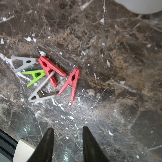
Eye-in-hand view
Cam view up-or-down from the tool axis for the beige strip @ (22, 150): down
L/R of the beige strip @ (22, 150) w.r.t. gripper: left
the beige strip @ (22, 150) along-axis offset from the fingertips: 59 mm
